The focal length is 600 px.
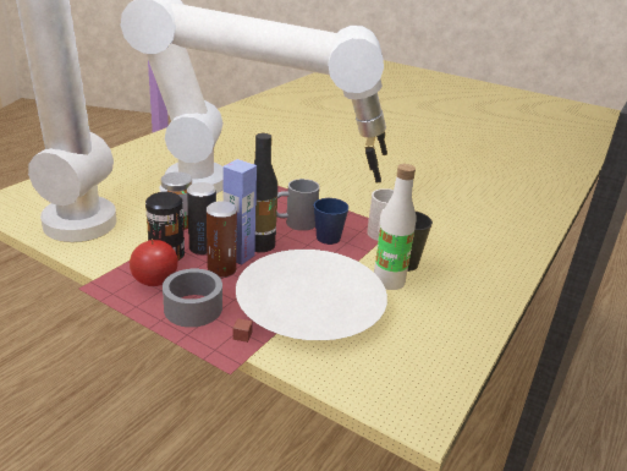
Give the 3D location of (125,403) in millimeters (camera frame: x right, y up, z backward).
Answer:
(-589, -524, -1888)

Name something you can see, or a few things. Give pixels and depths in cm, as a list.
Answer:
- mug (301, 203): 122.2 cm
- bottle (265, 195): 110.9 cm
- cup (330, 223): 118.1 cm

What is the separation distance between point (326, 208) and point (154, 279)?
389 mm

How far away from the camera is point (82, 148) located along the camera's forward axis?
1106 mm

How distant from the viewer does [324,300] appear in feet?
3.438

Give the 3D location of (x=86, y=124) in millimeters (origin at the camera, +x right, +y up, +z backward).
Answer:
(-423, 207, -1102)

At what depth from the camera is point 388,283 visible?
1.090 metres

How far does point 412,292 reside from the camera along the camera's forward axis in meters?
1.094

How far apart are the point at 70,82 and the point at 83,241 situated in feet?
1.007

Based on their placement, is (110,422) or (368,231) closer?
(368,231)

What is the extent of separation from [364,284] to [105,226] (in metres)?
0.523

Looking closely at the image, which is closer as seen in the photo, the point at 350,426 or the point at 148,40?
the point at 350,426

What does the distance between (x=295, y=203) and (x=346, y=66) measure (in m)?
0.290

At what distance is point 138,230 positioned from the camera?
1213 mm

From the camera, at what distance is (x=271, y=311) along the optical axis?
101.1cm

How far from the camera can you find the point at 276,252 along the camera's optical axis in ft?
3.858

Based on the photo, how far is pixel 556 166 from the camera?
164.6cm

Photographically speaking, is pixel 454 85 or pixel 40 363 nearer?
pixel 40 363
